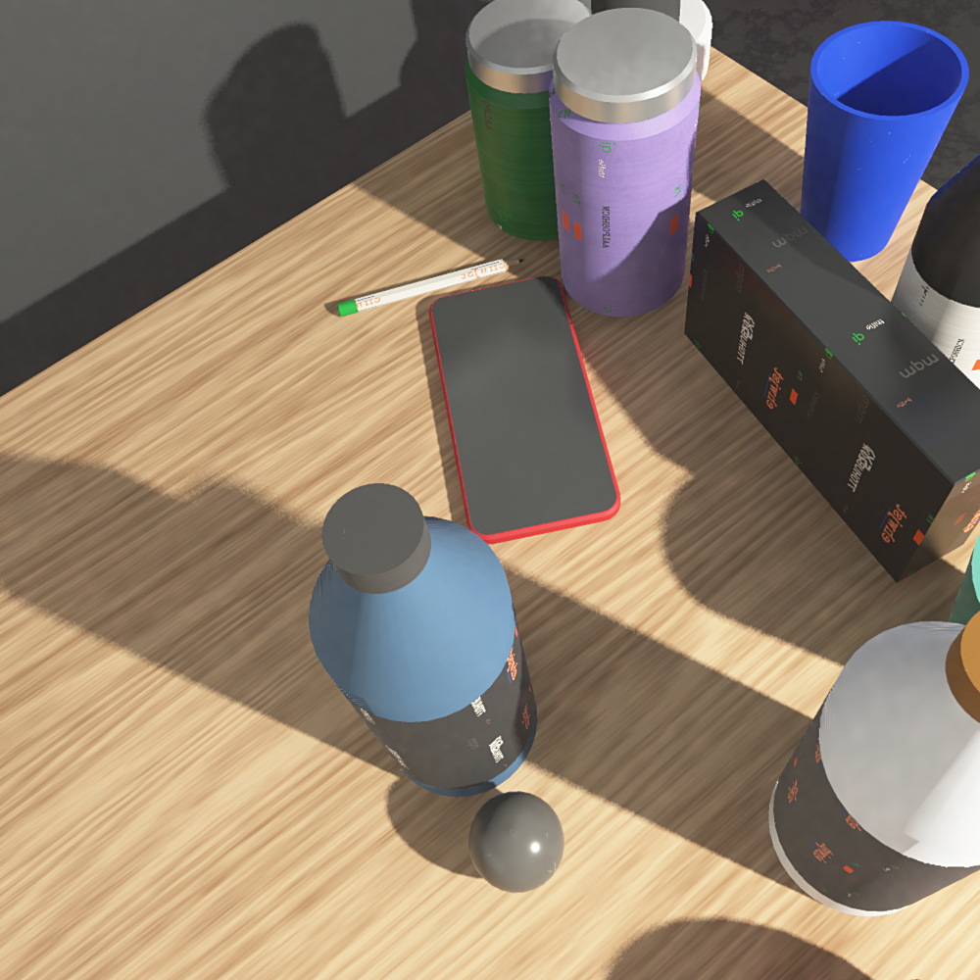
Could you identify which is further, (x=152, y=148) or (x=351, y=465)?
(x=152, y=148)

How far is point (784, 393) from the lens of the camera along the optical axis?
1.525 feet

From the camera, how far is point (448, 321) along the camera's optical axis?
1.805 feet

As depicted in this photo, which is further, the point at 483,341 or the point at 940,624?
the point at 483,341

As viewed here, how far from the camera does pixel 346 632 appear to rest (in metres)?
0.308

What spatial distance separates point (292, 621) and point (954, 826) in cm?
30.9

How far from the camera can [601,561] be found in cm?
47.6

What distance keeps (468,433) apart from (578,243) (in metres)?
0.113

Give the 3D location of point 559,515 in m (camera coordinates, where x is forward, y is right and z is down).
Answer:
(0.482, 0.034, 0.013)

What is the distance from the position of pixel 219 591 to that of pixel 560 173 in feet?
0.873

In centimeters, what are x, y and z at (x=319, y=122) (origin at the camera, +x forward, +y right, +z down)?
(78.2, -13.5, -29.2)

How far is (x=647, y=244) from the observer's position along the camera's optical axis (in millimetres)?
495

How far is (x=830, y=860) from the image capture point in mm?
340

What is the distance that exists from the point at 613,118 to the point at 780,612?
0.769 ft

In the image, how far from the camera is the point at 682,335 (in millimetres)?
538

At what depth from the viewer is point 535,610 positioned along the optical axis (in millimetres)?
467
